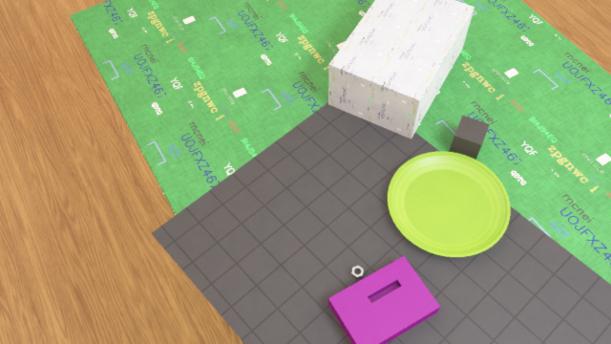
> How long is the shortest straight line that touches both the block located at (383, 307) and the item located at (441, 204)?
3.0 cm.
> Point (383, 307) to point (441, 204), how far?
20.6 cm.
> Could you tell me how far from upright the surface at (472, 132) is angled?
90 deg.
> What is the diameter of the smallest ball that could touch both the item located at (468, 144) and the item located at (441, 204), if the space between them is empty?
0.8 cm.
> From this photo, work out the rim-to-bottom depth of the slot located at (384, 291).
1.4 cm.
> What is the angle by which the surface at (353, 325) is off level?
1 deg.
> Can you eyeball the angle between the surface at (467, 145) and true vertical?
1 deg.
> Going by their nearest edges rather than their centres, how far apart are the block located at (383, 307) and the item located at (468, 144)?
22.3 cm.
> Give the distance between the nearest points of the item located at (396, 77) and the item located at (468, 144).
6.2 cm.
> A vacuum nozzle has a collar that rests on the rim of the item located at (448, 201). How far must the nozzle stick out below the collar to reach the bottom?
1.2 cm.
